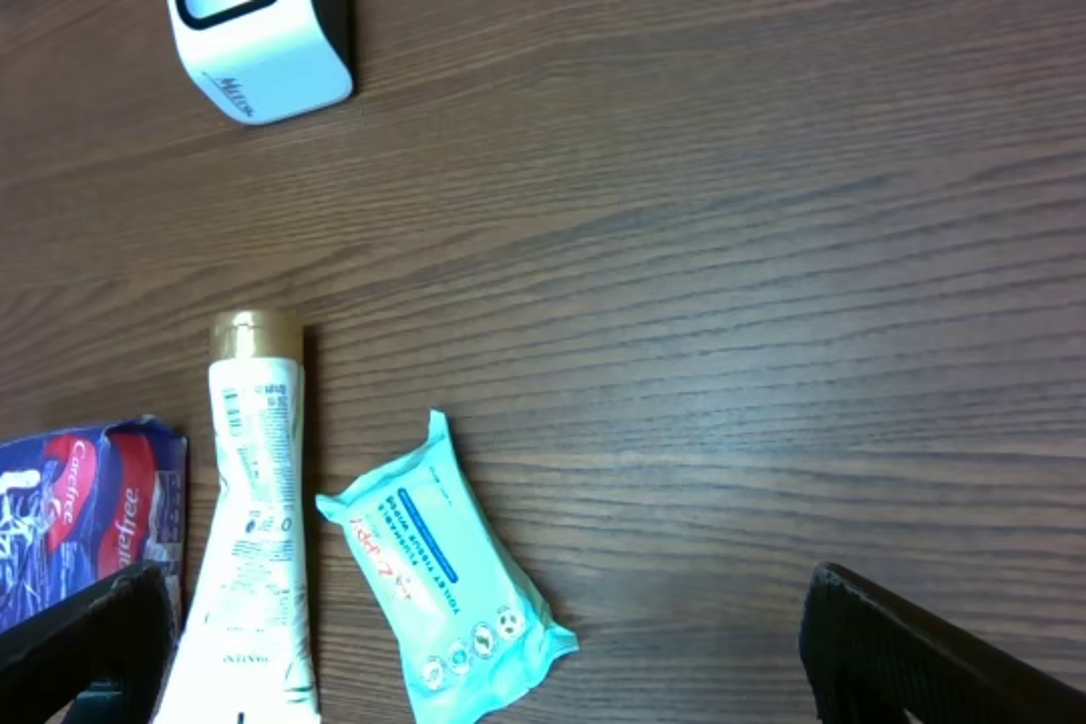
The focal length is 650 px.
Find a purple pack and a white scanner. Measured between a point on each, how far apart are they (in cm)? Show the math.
Purple pack: at (71, 491), depth ≈ 32.8 cm
White scanner: at (262, 49), depth ≈ 35.3 cm
Difference in the image plane ≈ 25.2 cm
Depth difference = 35.3 - 32.8 = 2.5 cm
Total distance = sqrt(difference in the image plane^2 + depth difference^2) = sqrt(25.2^2 + 2.5^2) = 25.3 cm
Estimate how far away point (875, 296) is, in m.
0.279
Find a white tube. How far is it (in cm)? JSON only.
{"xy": [240, 680], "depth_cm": 30.9}
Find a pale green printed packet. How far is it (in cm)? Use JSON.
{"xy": [481, 636], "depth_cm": 27.9}
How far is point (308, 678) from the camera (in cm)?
32.1
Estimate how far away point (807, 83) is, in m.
0.306
